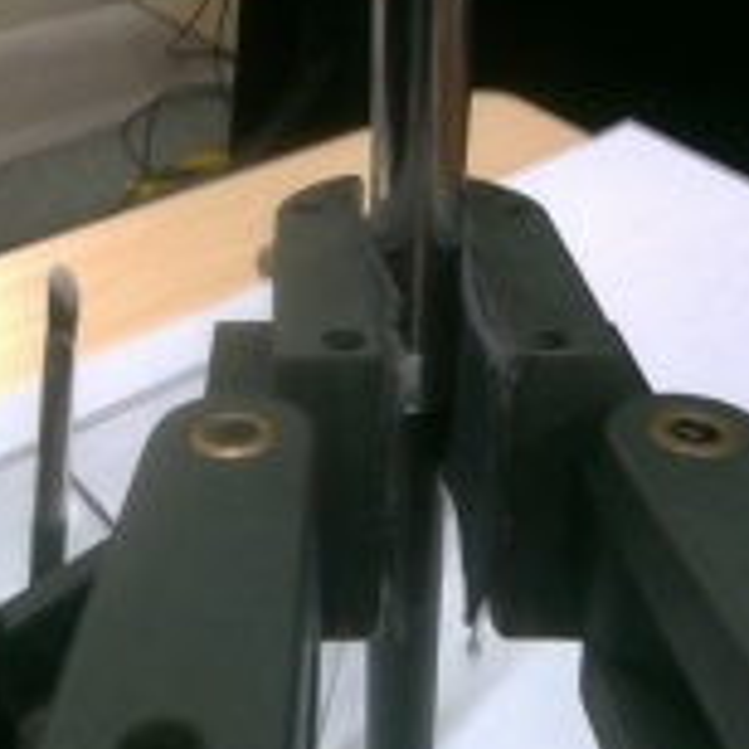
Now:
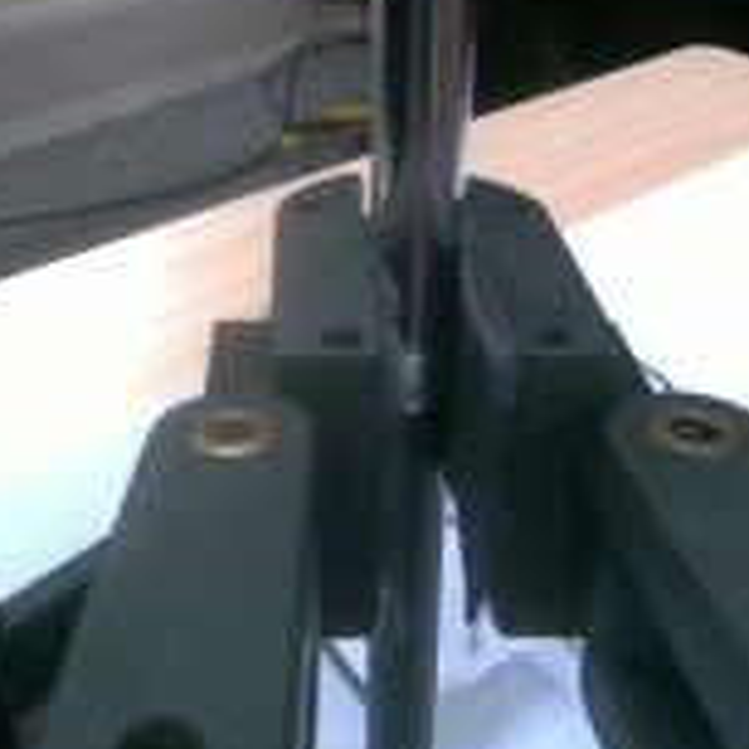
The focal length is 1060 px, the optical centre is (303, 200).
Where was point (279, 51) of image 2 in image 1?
[136, 103]
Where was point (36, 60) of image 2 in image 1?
out of view
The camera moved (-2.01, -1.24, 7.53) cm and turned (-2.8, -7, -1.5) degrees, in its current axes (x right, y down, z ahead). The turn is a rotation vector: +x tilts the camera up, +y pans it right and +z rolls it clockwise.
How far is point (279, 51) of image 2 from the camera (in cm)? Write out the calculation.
Match in image 1: (136, 103)
Lens distortion: small
With the camera's turn undone = (136, 103) rotated by (2.8, 7, 1.5) degrees = (270, 49)
Shift in x = 270 - 279 = -9 px, too small to triangulate
Depth ≈ 199.2 cm
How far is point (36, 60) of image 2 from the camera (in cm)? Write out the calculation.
Match in image 1: out of view, so can't triangulate
Depth ≈ 175.9 cm
